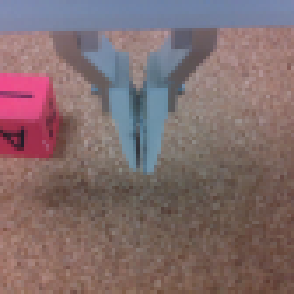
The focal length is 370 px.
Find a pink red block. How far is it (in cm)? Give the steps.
Position in the image: (22, 120)
Edge pixels: (29, 75), (29, 155)
Size in the image = 155 - 75 = 80 px
Actual size ≈ 4.6 cm
Distance from the camera = focal length * actual size / size in the image = 370 * 4.6 / 80 = 21.3 cm
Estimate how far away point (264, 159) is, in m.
0.23
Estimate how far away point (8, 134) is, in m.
0.21
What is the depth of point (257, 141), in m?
0.24
